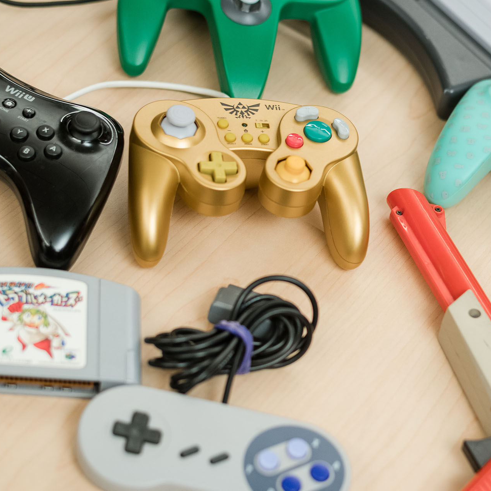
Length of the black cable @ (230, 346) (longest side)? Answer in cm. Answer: 8.6 cm.
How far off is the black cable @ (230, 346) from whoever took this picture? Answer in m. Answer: 0.500 m.
